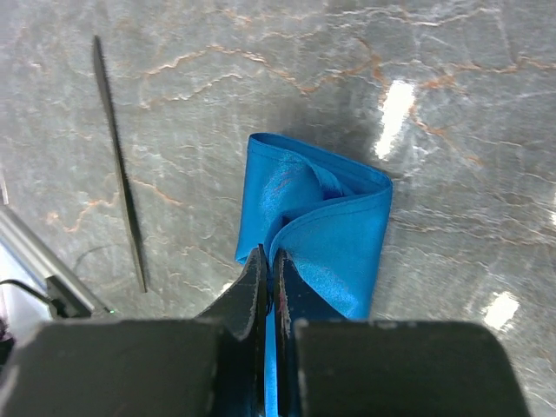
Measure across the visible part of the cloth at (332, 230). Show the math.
Real span ~ 7.2 cm
Edge pixels: (241, 212), (382, 240)
Span in pixels = sqrt((382 - 241)**2 + (240 - 212)**2) = 144 px
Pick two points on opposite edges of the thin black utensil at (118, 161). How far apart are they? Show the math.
Real span ~ 21.5 cm
Edge pixels: (93, 40), (146, 291)
Span in pixels = sqrt((146 - 93)**2 + (291 - 40)**2) = 257 px
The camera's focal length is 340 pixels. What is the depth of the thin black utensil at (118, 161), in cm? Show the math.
Depth = focal length * real span / span in pixels = 340 * 21.5 / 257 = 28.4 cm
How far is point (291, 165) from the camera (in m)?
0.157
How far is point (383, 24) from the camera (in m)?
0.142
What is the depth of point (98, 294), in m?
0.381
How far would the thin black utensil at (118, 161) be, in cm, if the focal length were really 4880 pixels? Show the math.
Depth = focal length * real span / span in pixels = 4880 * 21.5 / 257 = 408.2 cm
